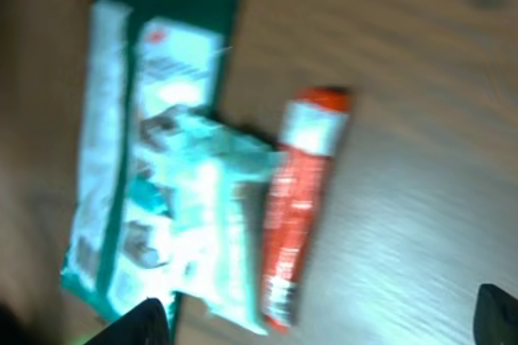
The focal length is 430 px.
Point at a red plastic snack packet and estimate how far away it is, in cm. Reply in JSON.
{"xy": [318, 111], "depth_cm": 24.3}
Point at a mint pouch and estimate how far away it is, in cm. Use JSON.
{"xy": [164, 7], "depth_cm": 29.0}
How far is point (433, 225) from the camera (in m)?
0.226
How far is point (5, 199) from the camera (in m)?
0.472
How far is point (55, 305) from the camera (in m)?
0.448
